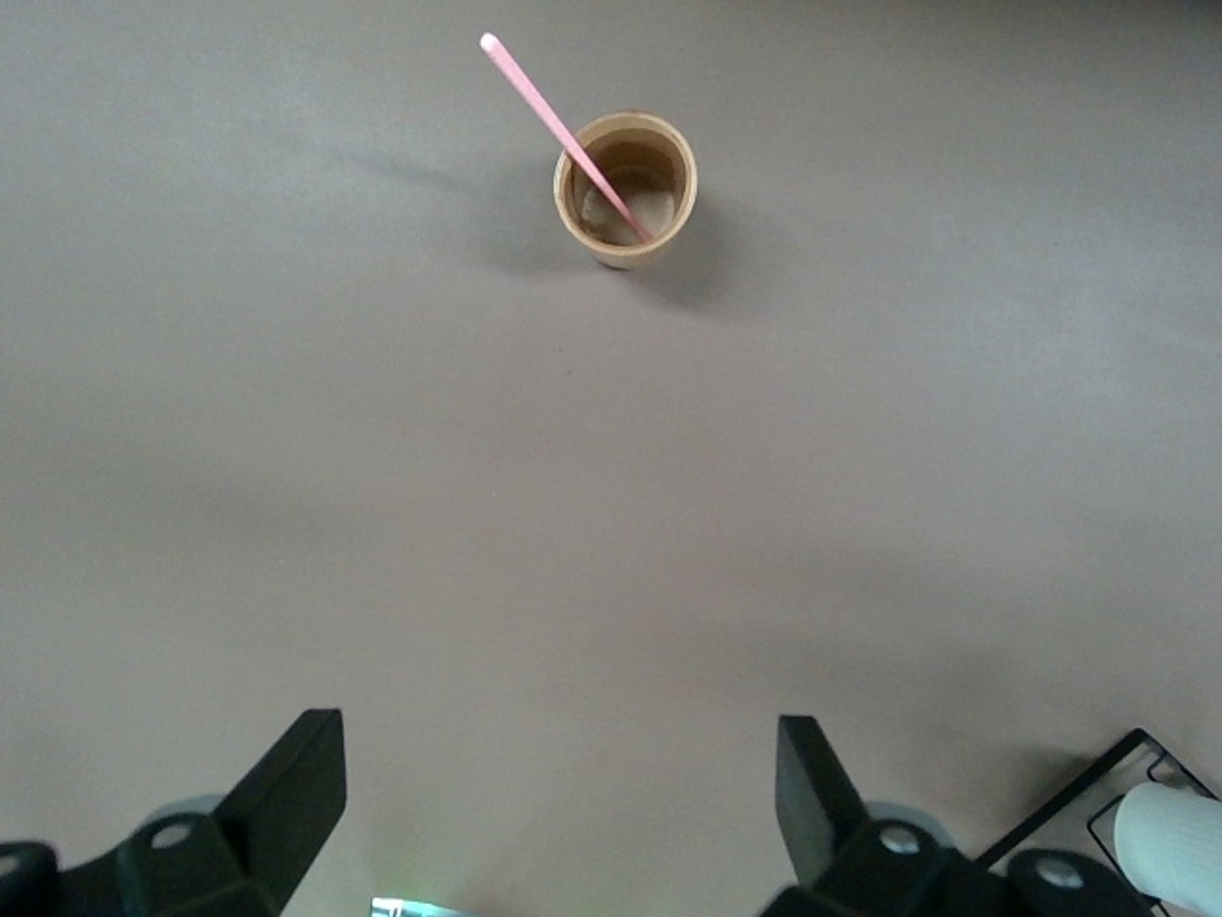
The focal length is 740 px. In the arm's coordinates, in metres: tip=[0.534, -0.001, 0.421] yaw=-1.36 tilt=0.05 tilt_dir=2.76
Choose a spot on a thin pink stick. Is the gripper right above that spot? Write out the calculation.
Thin pink stick: pixel (489, 42)
Where the gripper would land: (611, 453)
Gap right in the picture ≈ -0.047 m
Gap up in the picture ≈ 0.220 m
Picture right, in the arm's axes = (cos(yaw), sin(yaw)) = (cos(-1.36), sin(-1.36)) = (0.209, -0.978)
Picture up, in the arm's axes = (-sin(yaw), cos(yaw)) = (0.978, 0.209)
Move = gap right × picture right + gap up × picture up = -0.047 × (0.209, -0.978) + 0.220 × (0.978, 0.209) = (0.205, 0.092) m
Target = tip + move = (0.534, -0.001) + (0.205, 0.092) = (0.739, 0.091) m
Distance to move = √(0.205² + 0.092²) = 0.225 m
Lined up (within 0.02 m)? 0.225 ≥ 0.02, so no
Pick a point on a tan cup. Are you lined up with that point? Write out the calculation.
Tan cup: pixel (646, 161)
Where the gripper would land: (611, 453)
Gap right in the picture ≈ 0.027 m
Gap up in the picture ≈ 0.204 m
Picture right, in the arm's axes = (cos(yaw), sin(yaw)) = (cos(-1.36), sin(-1.36)) = (0.209, -0.978)
Picture up, in the arm's axes = (-sin(yaw), cos(yaw)) = (0.978, 0.209)
Move = gap right × picture right + gap up × picture up = 0.027 × (0.209, -0.978) + 0.204 × (0.978, 0.209) = (0.205, 0.016) m
Target = tip + move = (0.534, -0.001) + (0.205, 0.016) = (0.739, 0.015) m
Distance to move = √(0.205² + 0.016²) = 0.206 m
Lined up (within 0.02 m)? 0.206 ≥ 0.02, so no
